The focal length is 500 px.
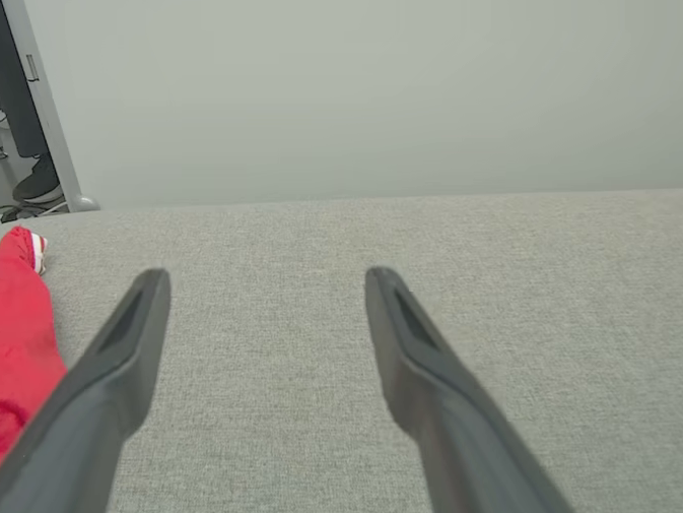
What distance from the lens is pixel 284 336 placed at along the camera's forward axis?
307 millimetres

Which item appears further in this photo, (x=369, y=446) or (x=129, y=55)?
(x=129, y=55)

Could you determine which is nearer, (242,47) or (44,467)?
(44,467)

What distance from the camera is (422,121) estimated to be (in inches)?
26.42

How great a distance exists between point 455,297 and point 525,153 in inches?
17.24

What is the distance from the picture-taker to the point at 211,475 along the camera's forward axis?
9.18 inches

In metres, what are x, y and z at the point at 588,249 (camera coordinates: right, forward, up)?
(0.177, 0.397, 0.006)

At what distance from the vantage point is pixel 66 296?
0.334 metres

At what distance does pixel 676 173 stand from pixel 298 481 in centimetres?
72.9

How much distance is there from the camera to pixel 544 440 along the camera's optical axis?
0.261 m

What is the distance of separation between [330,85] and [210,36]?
161 millimetres

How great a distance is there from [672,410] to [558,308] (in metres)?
0.081

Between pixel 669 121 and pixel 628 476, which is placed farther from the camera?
pixel 669 121

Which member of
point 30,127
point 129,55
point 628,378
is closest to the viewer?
point 628,378

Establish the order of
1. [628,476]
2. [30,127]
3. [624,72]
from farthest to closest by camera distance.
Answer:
[30,127] > [624,72] > [628,476]

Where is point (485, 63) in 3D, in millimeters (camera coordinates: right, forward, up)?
(170, 631, 233)

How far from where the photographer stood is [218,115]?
2.098 feet

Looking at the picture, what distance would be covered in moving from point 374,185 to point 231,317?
17.41 inches

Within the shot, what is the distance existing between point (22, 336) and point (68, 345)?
0.050m

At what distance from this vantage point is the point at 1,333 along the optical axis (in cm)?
24.4

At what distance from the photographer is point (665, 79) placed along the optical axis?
2.185 ft

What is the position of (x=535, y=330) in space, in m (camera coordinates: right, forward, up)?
(0.113, 0.321, -0.044)

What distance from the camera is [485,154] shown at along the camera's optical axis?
0.709m
